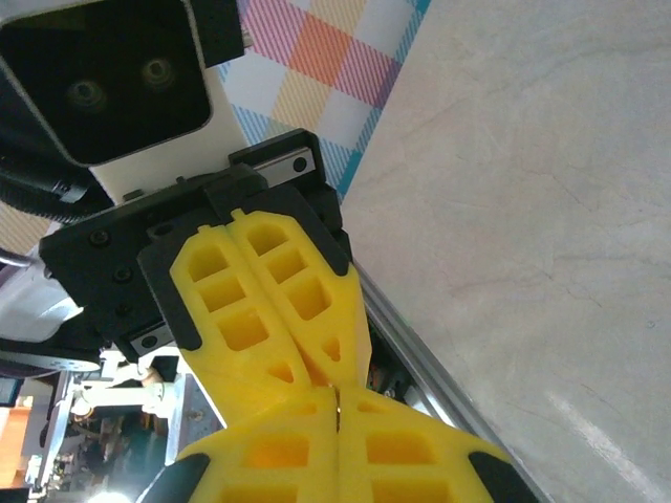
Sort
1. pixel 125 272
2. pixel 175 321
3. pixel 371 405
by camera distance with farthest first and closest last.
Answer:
pixel 125 272 > pixel 175 321 > pixel 371 405

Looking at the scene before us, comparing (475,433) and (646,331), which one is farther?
(475,433)

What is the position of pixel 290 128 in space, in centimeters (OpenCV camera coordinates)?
(-7.0, -22.1, 72.8)

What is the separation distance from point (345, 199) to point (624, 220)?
18.65 inches

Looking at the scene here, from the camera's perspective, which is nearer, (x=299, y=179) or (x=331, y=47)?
(x=299, y=179)

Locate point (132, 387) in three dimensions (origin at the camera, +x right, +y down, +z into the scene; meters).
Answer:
(-0.639, 0.434, 1.321)

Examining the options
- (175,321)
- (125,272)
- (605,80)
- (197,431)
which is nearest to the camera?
(175,321)

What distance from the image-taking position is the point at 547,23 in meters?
0.440

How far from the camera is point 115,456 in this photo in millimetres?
3242

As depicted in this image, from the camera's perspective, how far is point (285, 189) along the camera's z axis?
0.431 ft

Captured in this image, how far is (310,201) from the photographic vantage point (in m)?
0.168

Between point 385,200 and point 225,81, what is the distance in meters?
0.319

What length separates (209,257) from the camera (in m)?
0.118

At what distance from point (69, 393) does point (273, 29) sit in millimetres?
901

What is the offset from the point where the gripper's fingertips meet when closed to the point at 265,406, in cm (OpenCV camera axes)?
(-1.7, 0.1, 0.3)

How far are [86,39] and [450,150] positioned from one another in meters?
0.497

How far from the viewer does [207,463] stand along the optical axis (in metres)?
0.061

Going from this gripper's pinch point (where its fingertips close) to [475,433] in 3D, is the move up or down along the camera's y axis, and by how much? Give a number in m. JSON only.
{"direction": "down", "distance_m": 0.147}

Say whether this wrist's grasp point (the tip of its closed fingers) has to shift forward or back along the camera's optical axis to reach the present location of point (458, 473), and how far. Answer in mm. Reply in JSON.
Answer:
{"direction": "back", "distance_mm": 35}

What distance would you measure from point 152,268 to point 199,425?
824 mm

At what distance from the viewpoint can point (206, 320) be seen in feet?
0.341

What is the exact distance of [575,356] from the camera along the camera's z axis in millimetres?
345

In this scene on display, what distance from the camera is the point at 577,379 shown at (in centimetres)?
34.1

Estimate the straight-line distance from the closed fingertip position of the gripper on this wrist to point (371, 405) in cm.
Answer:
1.5

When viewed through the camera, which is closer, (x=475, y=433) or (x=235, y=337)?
(x=235, y=337)

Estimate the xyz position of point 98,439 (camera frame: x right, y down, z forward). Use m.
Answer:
(-1.838, 1.476, 3.224)

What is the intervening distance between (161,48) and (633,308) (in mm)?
362
